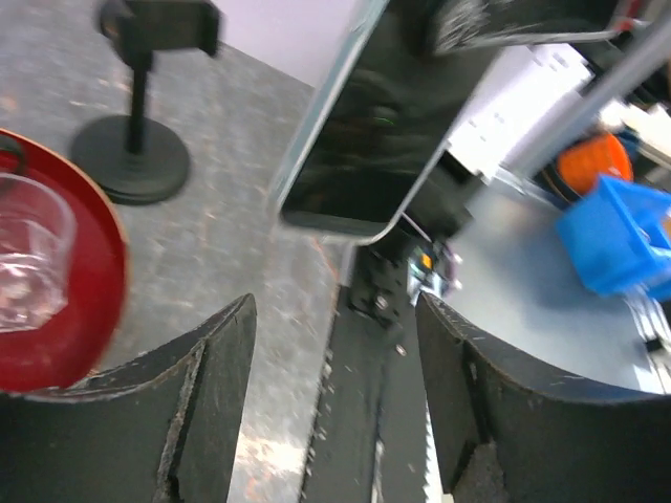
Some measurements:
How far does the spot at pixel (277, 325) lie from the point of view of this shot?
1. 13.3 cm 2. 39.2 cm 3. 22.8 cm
2
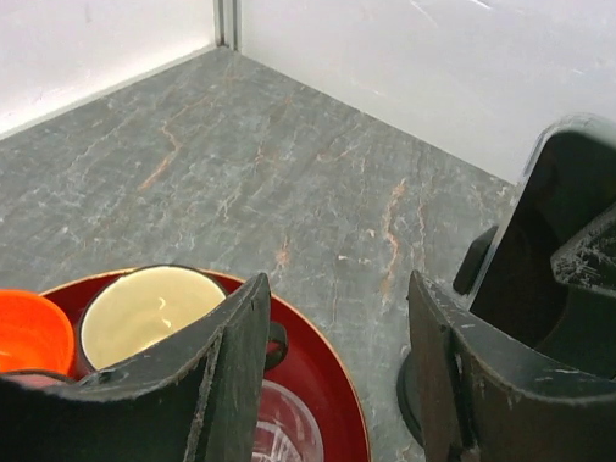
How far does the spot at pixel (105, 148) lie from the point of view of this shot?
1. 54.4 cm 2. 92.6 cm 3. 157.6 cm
1
